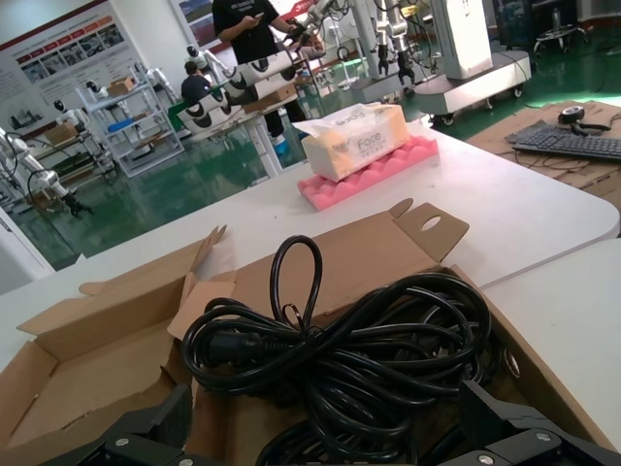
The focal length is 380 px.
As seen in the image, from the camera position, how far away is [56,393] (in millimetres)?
463

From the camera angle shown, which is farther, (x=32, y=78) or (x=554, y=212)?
(x=32, y=78)

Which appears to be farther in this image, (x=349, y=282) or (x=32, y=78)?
(x=32, y=78)

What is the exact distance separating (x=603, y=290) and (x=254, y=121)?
200.9 centimetres

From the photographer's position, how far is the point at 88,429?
0.353m

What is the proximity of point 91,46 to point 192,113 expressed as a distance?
5.563 m

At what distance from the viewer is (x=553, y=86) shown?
245.8 cm

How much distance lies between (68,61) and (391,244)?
7.436 m

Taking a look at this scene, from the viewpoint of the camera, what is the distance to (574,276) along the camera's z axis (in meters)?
0.325

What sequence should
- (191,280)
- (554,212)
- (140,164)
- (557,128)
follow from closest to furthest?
(554,212), (191,280), (557,128), (140,164)

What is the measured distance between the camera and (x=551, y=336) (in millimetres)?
286

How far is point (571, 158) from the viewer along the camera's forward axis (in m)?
1.183

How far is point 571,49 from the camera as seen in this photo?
3004 mm

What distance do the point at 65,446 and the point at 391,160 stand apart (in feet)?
1.841

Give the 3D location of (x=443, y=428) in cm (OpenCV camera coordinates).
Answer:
(9.1, 13.4, 26.0)

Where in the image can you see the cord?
(340, 335)

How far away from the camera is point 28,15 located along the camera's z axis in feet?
18.925

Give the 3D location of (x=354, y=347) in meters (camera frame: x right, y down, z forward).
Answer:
(0.029, 0.076, 0.256)
